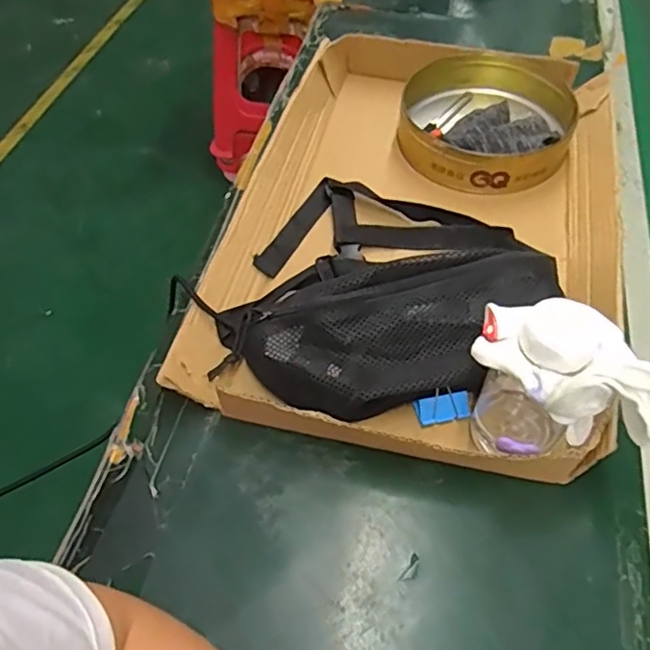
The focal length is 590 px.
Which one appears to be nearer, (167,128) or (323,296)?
(323,296)

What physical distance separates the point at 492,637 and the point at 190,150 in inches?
63.11

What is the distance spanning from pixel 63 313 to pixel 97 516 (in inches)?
42.92

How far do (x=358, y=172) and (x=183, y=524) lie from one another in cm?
42.2

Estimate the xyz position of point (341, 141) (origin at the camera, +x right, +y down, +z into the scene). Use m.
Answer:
(0.020, -0.214, 0.695)

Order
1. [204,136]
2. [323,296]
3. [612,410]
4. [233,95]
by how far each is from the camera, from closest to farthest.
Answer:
[612,410], [323,296], [233,95], [204,136]

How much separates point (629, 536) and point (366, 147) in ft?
1.551

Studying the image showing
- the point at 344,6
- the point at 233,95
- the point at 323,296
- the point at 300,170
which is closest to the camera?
the point at 323,296

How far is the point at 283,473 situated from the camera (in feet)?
1.500

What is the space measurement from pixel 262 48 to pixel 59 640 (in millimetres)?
1375

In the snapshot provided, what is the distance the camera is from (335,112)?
2.352ft

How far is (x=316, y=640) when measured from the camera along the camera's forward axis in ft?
1.272

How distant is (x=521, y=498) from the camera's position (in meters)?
0.437

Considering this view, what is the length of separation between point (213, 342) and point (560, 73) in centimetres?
51.6

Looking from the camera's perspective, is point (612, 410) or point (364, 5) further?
point (364, 5)

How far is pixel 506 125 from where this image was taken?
649 millimetres

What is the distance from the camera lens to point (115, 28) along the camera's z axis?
81.39 inches

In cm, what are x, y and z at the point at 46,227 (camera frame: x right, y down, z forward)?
(-72.5, -25.4, 154.9)

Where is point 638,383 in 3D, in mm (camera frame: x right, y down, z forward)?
(183, 34, 346)

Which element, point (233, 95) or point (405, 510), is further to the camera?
point (233, 95)

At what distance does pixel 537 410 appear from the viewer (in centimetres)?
45.0

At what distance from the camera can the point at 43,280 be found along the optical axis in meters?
1.448

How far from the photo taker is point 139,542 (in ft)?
1.402
